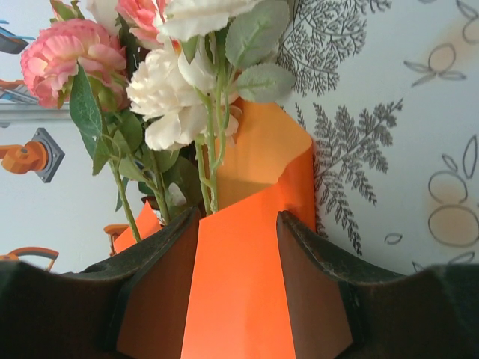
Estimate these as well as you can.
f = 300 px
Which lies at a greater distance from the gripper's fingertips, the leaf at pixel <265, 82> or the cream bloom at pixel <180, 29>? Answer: The cream bloom.
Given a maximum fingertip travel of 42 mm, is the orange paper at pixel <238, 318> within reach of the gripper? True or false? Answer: False.
